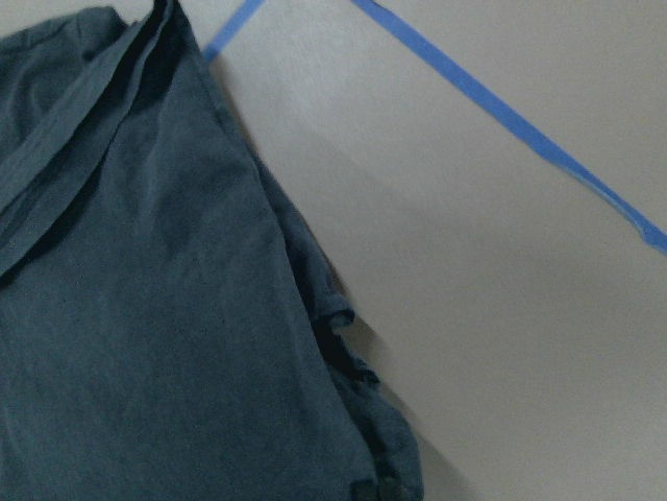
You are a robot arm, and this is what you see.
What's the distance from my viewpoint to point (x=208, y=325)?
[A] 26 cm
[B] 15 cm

[A]

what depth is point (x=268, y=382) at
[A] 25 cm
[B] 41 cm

[A]

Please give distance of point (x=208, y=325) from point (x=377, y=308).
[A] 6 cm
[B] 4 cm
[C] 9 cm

[C]

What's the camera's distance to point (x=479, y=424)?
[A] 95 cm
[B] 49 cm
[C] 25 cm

[C]

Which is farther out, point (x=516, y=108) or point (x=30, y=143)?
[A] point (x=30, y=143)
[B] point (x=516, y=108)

[A]

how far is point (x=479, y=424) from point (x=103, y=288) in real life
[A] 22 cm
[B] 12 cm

[A]

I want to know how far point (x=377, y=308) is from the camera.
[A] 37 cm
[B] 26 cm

[B]

